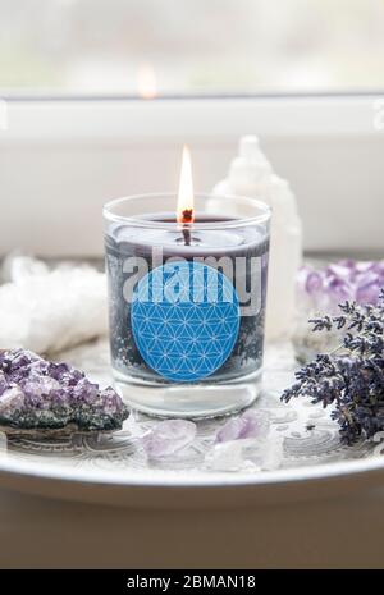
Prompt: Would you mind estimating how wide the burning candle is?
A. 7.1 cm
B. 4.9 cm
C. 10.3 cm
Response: A.

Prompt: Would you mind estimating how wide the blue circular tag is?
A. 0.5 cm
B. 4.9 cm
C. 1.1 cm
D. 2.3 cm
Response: B.

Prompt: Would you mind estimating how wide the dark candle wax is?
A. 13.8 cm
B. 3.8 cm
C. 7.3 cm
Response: C.

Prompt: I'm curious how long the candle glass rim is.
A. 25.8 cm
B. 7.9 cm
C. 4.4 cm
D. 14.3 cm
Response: B.

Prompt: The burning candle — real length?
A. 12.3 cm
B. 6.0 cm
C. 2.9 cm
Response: A.

